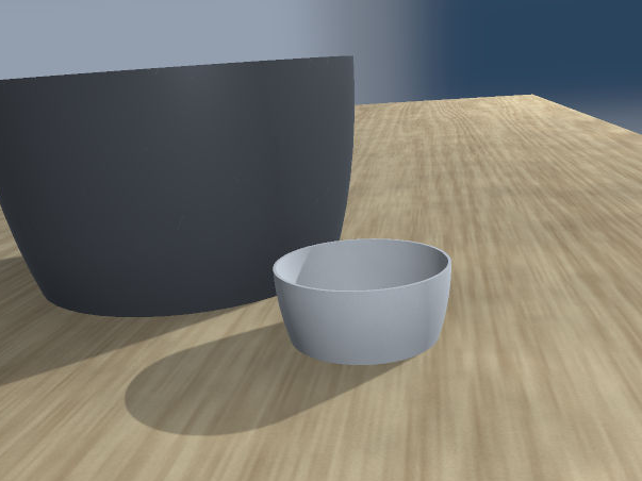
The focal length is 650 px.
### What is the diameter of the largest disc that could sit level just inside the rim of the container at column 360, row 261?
Around 7.4 cm.

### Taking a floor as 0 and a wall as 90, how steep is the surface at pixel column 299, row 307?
Around 85 deg.

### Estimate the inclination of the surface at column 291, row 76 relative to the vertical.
Around 1 deg.

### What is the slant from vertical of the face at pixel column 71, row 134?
Around 3 deg.

